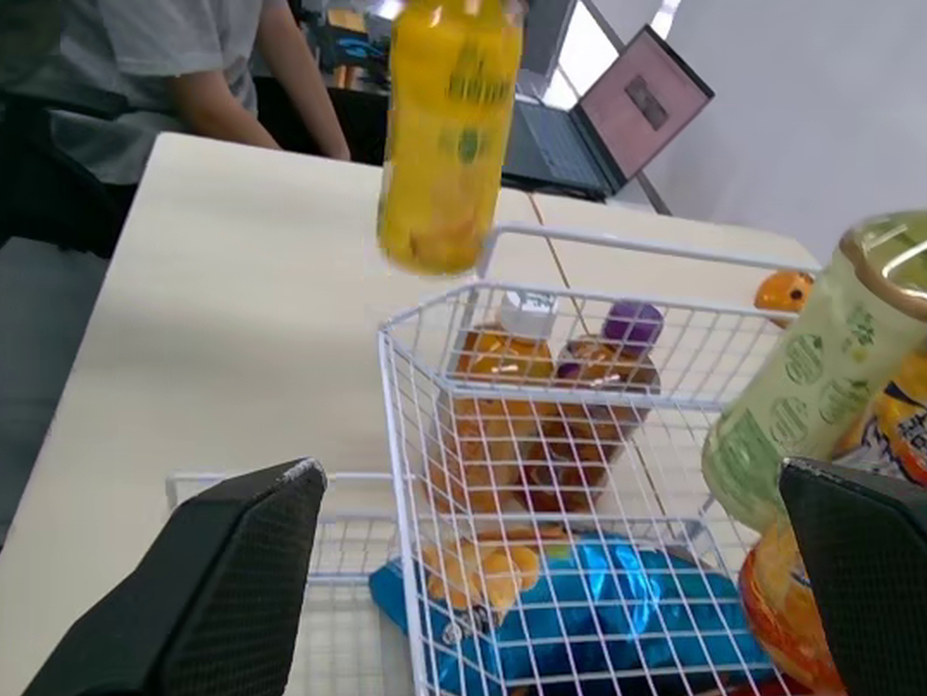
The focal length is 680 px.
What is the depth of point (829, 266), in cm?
22.2
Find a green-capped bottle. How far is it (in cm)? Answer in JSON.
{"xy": [905, 274], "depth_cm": 19.5}
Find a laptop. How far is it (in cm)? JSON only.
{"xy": [588, 150], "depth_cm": 120.2}
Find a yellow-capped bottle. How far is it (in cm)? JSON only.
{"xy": [457, 47], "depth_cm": 26.7}
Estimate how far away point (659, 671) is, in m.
0.263
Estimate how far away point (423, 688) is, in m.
0.161
